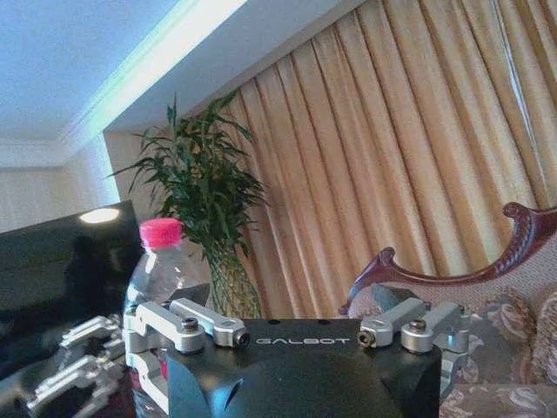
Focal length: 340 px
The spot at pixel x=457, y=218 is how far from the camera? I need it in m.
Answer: 1.933
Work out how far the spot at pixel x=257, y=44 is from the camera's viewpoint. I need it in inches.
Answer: 83.3
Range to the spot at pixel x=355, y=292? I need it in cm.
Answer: 175.7
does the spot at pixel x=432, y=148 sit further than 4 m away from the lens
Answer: nope
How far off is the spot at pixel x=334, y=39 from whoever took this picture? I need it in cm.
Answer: 223.4
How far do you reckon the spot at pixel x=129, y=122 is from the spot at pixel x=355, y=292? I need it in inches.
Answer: 82.1
